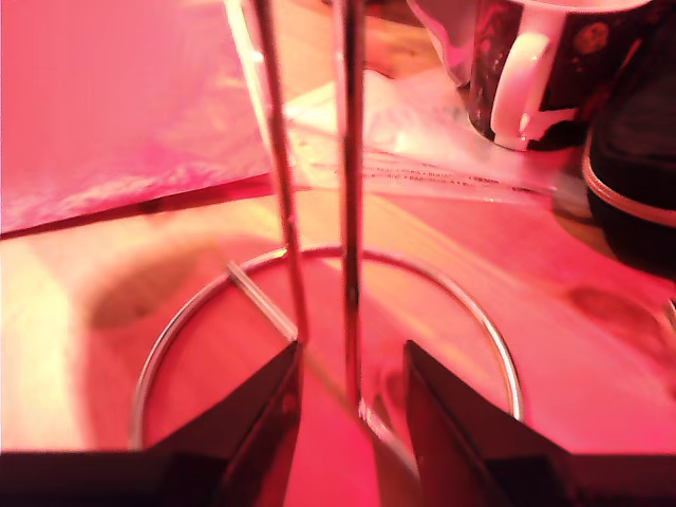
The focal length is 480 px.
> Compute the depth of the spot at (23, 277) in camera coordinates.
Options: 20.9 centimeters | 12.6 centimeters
20.9 centimeters
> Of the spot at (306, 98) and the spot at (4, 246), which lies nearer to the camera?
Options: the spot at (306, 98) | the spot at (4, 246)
the spot at (4, 246)
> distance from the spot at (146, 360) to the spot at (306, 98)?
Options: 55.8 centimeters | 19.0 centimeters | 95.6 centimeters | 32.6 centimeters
19.0 centimeters
